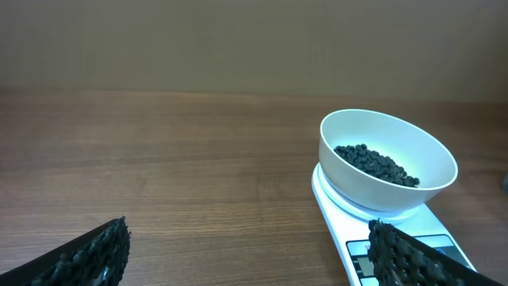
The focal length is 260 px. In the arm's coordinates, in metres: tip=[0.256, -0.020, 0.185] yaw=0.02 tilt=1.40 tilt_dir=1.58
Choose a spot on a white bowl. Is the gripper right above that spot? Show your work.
White bowl: at (352, 126)
Spot straight below the gripper: below the picture
Gap right in the picture ≈ 0.161 m
Gap up in the picture ≈ 0.285 m
Picture right, in the arm's axes = (cos(yaw), sin(yaw)) = (cos(0.02), sin(0.02)) = (1.000, 0.020)
Picture up, in the arm's axes = (-sin(yaw), cos(yaw)) = (-0.020, 1.000)
Move = gap right × picture right + gap up × picture up = 0.161 × (1.000, 0.020) + 0.285 × (-0.020, 1.000) = (0.155, 0.288) m
Target = tip + move = (0.256, -0.020) + (0.155, 0.288) = (0.411, 0.268) m
Distance to move = √(0.155² + 0.288²) = 0.327 m
Lined up (within 0.02 m)? 0.327 ≥ 0.02, so no
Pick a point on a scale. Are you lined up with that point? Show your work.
Scale: at (348, 217)
Spot straight below the gripper: below the picture
Gap right in the picture ≈ 0.132 m
Gap up in the picture ≈ 0.150 m
Picture right, in the arm's axes = (cos(yaw), sin(yaw)) = (cos(0.02), sin(0.02)) = (1.000, 0.020)
Picture up, in the arm's axes = (-sin(yaw), cos(yaw)) = (-0.020, 1.000)
Move = gap right × picture right + gap up × picture up = 0.132 × (1.000, 0.020) + 0.150 × (-0.020, 1.000) = (0.129, 0.153) m
Target = tip + move = (0.256, -0.020) + (0.129, 0.153) = (0.385, 0.133) m
Distance to move = √(0.129² + 0.153²) = 0.200 m
Lined up (within 0.02 m)? 0.200 ≥ 0.02, so no
